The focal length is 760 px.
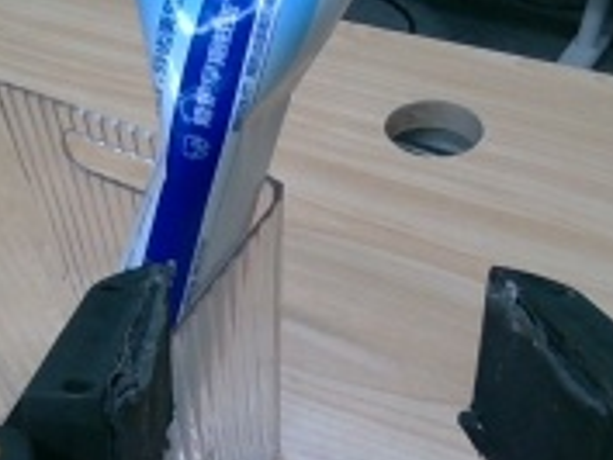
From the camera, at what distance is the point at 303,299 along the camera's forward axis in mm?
313

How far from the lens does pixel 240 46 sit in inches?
5.71

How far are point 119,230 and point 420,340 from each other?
12.6 centimetres

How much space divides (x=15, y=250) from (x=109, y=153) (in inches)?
2.46

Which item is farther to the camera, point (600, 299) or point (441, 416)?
point (600, 299)

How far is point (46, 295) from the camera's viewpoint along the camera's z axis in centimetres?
27.6

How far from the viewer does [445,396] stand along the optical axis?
0.904 ft

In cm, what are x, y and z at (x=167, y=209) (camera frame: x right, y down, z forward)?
(-2.9, -0.4, 15.5)

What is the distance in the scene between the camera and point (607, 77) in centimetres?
42.5

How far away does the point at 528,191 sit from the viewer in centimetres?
35.9

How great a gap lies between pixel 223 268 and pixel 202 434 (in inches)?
1.99

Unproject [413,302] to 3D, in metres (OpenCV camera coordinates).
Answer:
(0.044, 0.030, 0.310)

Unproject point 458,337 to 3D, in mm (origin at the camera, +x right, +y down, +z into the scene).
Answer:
(59, 42, 295)

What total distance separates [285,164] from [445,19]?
151.1cm

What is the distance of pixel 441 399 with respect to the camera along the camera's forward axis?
275 mm

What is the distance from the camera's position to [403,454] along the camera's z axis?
258 millimetres

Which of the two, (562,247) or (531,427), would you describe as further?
(562,247)

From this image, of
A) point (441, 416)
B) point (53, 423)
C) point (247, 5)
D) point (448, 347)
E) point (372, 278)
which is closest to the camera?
point (53, 423)

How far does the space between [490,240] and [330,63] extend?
0.542 ft

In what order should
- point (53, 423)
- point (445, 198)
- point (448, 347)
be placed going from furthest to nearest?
point (445, 198) → point (448, 347) → point (53, 423)

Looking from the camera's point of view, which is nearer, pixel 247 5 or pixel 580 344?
pixel 580 344

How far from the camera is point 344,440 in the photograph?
0.263m

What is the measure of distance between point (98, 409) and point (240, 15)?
94mm
